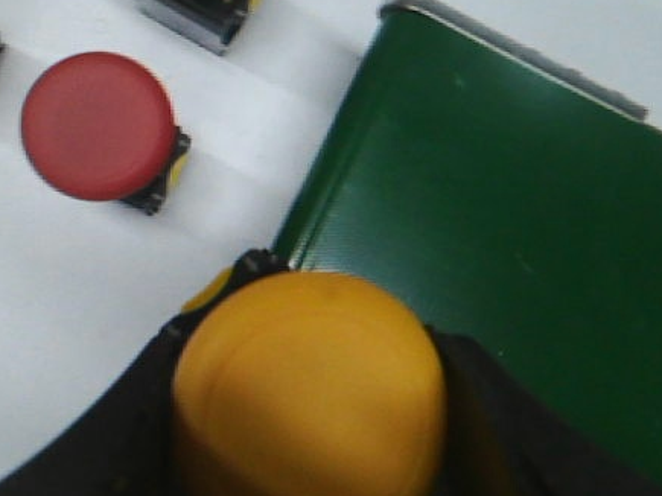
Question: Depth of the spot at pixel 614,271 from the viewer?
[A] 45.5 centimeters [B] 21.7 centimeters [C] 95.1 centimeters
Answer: B

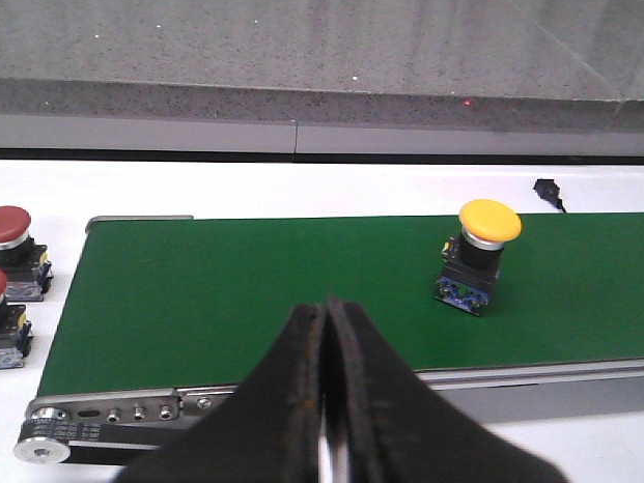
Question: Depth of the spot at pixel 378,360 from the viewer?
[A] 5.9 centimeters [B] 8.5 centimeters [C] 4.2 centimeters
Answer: B

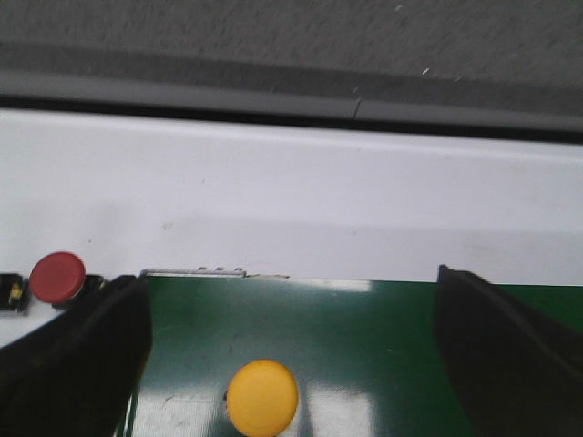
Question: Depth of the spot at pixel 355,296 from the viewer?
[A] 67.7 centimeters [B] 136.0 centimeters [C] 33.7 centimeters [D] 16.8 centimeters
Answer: C

